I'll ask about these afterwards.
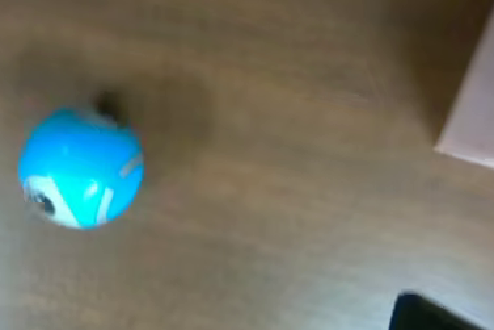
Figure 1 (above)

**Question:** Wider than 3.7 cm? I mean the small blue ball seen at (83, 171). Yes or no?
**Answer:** yes

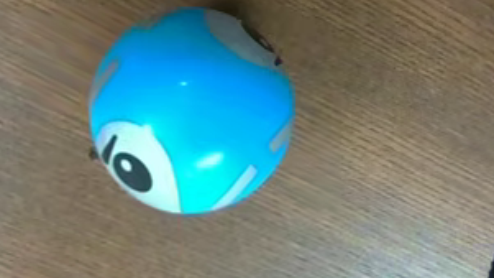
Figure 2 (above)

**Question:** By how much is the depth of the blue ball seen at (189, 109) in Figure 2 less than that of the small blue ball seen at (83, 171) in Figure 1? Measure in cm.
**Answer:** 5.6 cm

